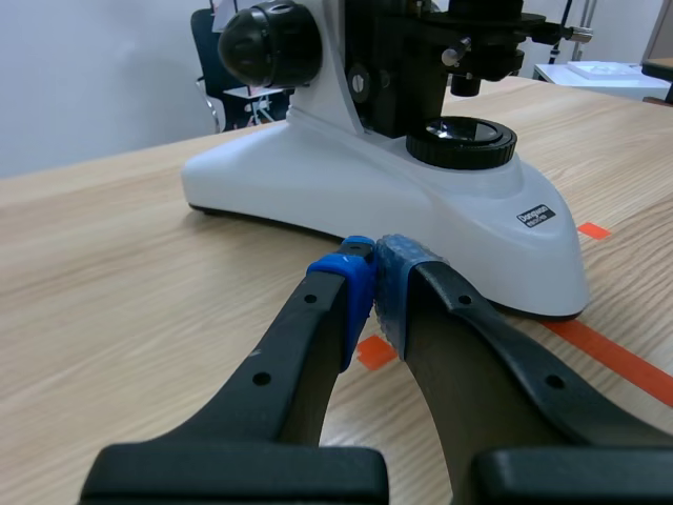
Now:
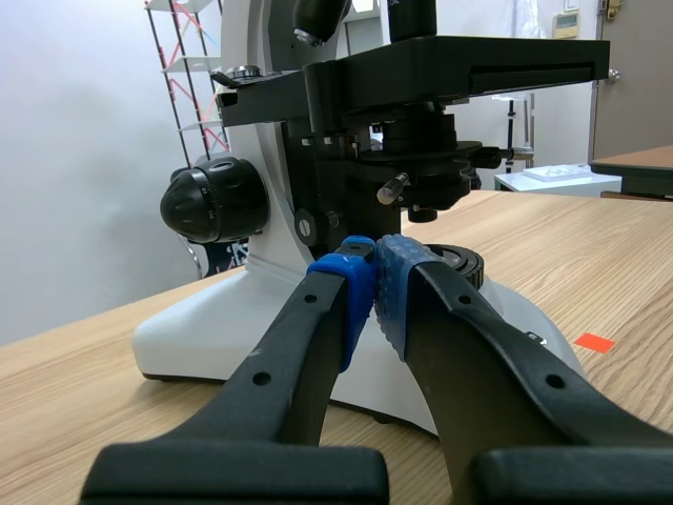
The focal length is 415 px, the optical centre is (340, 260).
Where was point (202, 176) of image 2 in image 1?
[262, 16]
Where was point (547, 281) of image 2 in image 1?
[565, 174]
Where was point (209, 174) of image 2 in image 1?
[269, 15]
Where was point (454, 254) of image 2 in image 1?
[490, 127]
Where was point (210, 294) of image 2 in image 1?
[255, 139]
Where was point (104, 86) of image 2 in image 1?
out of view
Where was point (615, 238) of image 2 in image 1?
[642, 143]
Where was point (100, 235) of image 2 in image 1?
[116, 74]
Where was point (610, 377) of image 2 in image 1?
[598, 259]
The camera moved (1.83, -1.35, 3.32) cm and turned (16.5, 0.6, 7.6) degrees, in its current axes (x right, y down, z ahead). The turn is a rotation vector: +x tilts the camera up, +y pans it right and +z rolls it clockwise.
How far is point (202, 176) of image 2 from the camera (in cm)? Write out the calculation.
Match in image 1: (262, 16)
Lens distortion: small
With the camera's turn undone = (262, 16) rotated by (-16.5, -0.6, -7.6) degrees = (245, 167)
Parallax in x = 245 - 202 = 43 px
Pixels from centre = 245 - 340 = -95 px
Depth = (focal length * move right - pixels from centre * move ahead) / parallax = (415 * 1.83 - (-95) * 3.32) / 43 = (759.45 - (-315.4)) / 43 = 1074.85 / 43 = 25.0 cm
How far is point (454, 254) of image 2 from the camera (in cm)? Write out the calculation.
Match in image 1: (490, 127)
Lens distortion: small
With the camera's turn undone = (490, 127) rotated by (-16.5, -0.6, -7.6) degrees = (467, 234)
Parallax in y = 234 - 254 = -20 px
Pixels from centre = 234 - 260 = -26 px
Depth = (focal length * move down - pixels from centre * move ahead) / parallax = (415 * (-1.35) - (-26) * 3.32) / (-20) = (-560.25 - (-86.32)) / (-20) = -473.93 / (-20) = 23.7 cm
